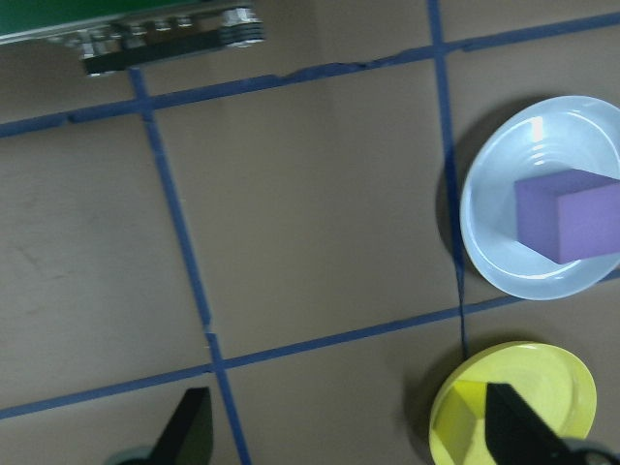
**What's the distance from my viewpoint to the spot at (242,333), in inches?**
I'd say 16.5 in.

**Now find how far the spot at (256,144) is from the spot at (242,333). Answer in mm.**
Roughly 175 mm in a straight line.

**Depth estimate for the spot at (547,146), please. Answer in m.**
0.400 m.

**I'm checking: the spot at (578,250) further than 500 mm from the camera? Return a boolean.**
false

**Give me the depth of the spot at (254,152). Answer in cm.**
Somewhere near 37.3 cm.

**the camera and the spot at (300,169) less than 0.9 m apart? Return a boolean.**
true

